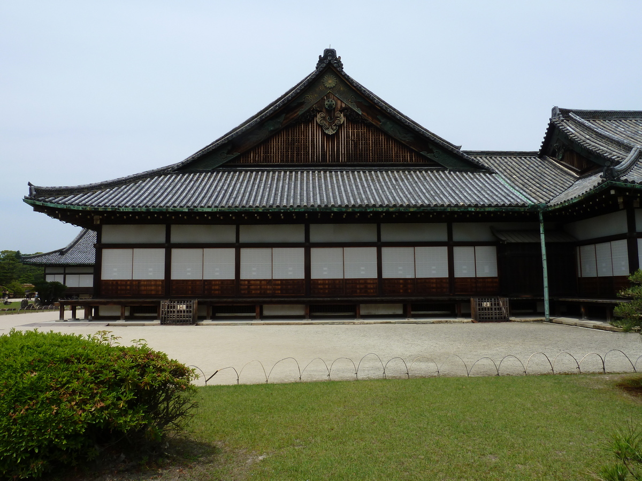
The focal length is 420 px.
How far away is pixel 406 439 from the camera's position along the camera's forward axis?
14.3 feet

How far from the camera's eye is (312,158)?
61.5ft

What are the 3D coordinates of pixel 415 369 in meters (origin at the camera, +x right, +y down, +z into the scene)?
(1.70, 2.30, 7.48)

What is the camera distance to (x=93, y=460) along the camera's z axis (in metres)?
3.77

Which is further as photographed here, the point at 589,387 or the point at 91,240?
the point at 91,240

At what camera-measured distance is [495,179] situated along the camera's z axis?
1828cm

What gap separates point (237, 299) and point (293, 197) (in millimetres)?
4450

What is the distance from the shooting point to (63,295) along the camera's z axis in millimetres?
34031

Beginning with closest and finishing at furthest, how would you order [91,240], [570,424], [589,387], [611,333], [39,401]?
[39,401], [570,424], [589,387], [611,333], [91,240]

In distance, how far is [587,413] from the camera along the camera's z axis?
16.3 ft

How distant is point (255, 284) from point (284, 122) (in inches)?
290

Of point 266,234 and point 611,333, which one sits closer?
point 611,333

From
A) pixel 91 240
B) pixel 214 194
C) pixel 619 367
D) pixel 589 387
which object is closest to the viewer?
pixel 589 387

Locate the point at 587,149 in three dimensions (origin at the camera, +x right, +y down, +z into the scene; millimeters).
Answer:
(10381, -3558, 16297)

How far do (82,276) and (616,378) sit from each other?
39171 millimetres

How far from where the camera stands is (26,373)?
3434 mm

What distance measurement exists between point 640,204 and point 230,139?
15.2m

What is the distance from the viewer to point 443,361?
8148 mm

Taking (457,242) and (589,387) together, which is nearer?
(589,387)

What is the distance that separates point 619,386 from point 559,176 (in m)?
14.5

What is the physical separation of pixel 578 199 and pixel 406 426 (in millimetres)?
11702

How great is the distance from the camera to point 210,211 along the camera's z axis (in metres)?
15.1

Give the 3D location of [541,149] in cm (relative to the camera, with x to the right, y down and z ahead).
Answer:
(1108, -456, 2103)
